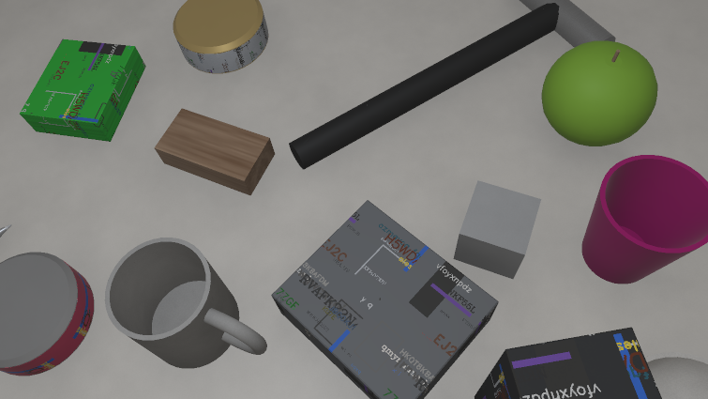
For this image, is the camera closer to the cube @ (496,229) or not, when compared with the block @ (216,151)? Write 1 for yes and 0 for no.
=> 1
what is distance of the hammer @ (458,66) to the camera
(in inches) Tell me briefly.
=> Roughly 19.2 in from the viewpoint.
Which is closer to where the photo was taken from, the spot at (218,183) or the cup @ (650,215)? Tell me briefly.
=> The nearer one is the cup @ (650,215).
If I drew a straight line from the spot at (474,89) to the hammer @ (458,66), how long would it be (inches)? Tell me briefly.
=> Straight line: 1.2 in.
